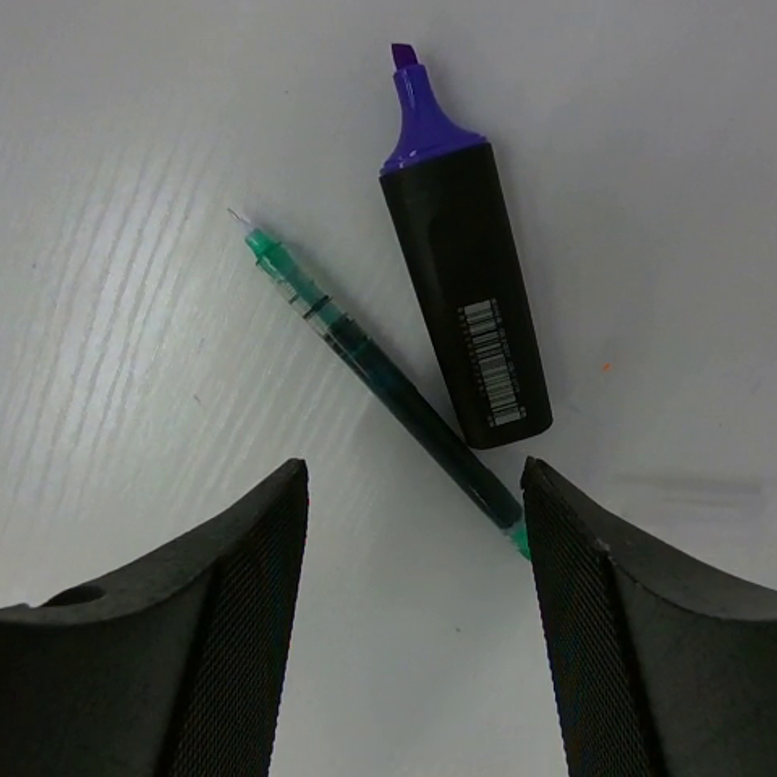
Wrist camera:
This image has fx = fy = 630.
the highlighter width: 3 cm
the highlighter actual length: 10 cm
dist the highlighter near 441,178 to the purple cap near 429,136: 1 cm
